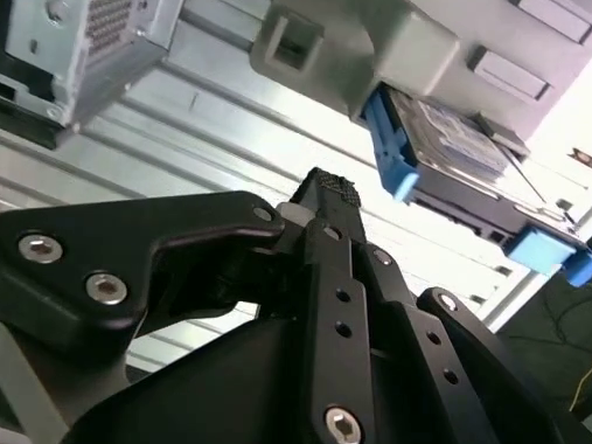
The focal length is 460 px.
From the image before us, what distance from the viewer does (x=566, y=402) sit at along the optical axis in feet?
5.639

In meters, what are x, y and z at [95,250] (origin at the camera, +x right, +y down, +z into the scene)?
(-0.034, 0.005, 0.079)

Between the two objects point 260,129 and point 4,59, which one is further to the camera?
point 260,129

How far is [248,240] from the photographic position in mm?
108

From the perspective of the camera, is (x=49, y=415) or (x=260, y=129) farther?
(x=260, y=129)

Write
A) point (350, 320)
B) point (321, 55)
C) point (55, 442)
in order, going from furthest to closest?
point (321, 55) → point (350, 320) → point (55, 442)

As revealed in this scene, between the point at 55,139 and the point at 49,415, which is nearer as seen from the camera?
the point at 49,415

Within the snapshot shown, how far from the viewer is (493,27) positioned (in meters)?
0.313

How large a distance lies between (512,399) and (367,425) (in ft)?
0.165

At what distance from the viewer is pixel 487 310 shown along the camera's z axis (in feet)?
1.497

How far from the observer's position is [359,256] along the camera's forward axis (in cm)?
12.9

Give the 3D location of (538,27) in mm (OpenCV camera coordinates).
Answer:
(165, -132, 311)

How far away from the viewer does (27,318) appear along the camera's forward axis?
0.228 feet

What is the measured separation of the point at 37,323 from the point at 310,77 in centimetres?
30.0

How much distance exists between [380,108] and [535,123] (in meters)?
0.144

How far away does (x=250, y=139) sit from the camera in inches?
14.70

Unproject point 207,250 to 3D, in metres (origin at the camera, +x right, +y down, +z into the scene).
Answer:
(-0.019, 0.006, 0.102)

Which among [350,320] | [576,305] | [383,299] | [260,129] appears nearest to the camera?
[350,320]

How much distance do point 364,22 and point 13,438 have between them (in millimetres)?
1038

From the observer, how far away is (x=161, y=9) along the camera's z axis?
0.312 metres

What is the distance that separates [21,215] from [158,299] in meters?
0.032

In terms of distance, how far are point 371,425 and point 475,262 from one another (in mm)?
394

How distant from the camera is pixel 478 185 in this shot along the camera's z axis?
21.8 centimetres
